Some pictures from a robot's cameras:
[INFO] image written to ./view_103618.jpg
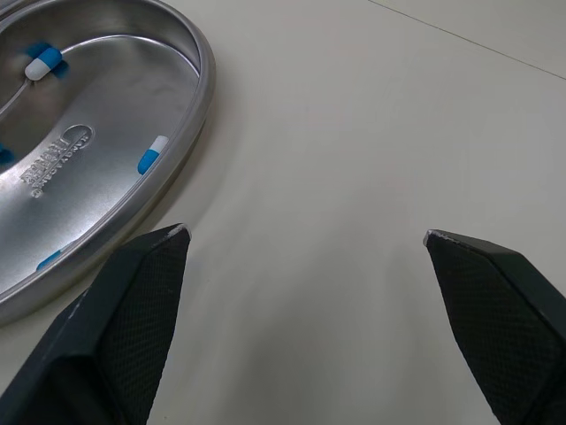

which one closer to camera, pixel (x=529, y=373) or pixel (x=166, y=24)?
pixel (x=529, y=373)

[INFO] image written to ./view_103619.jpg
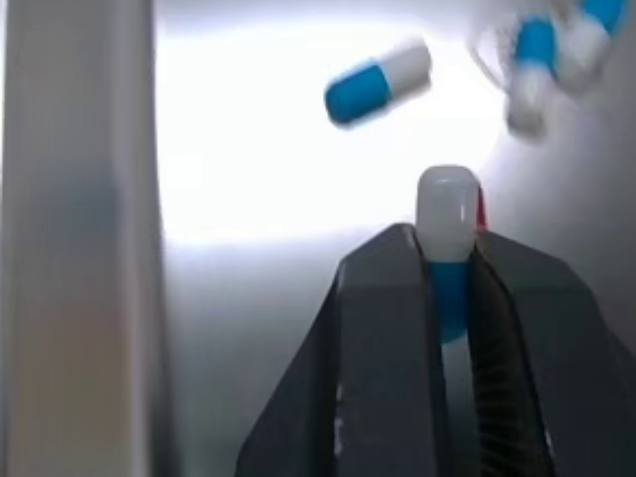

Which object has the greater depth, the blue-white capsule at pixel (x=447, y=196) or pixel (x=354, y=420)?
the blue-white capsule at pixel (x=447, y=196)

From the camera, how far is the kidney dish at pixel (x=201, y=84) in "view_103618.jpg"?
14.4 cm

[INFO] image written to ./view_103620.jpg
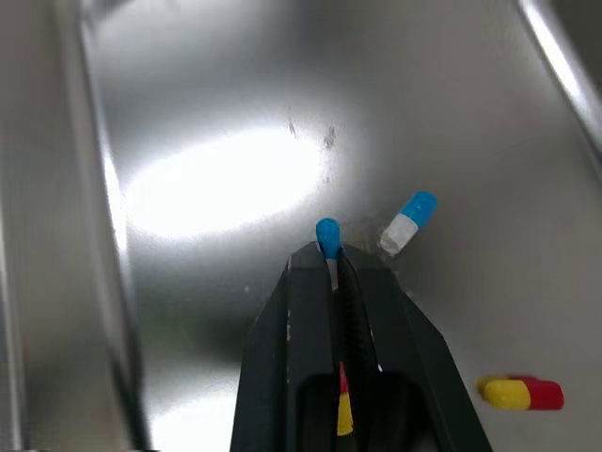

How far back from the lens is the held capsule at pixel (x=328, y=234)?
10.5 cm

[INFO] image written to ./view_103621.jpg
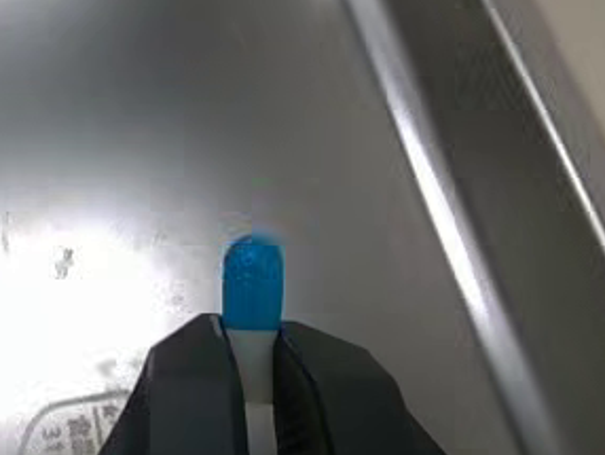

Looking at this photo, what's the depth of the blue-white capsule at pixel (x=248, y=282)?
9.3 cm

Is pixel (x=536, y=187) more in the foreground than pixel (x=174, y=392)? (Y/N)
N

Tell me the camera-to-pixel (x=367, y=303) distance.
17.7 cm

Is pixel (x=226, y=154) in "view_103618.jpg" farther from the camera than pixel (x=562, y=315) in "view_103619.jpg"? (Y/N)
Y

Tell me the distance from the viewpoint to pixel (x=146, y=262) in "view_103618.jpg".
7.1 cm

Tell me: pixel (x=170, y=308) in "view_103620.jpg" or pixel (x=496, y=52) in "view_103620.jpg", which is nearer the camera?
pixel (x=170, y=308) in "view_103620.jpg"

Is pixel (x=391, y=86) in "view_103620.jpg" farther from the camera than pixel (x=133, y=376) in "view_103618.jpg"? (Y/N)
Y

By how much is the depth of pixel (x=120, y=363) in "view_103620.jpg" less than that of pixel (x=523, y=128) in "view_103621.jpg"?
7.8 cm

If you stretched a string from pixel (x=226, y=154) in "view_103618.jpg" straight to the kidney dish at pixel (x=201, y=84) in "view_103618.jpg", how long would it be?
3.1 cm

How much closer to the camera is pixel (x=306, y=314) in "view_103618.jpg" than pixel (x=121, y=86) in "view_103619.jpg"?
3.3 cm

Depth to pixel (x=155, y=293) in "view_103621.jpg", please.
16.8 cm

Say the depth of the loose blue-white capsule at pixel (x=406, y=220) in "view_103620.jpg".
12.1 cm

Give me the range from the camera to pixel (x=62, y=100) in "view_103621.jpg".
18.5 cm

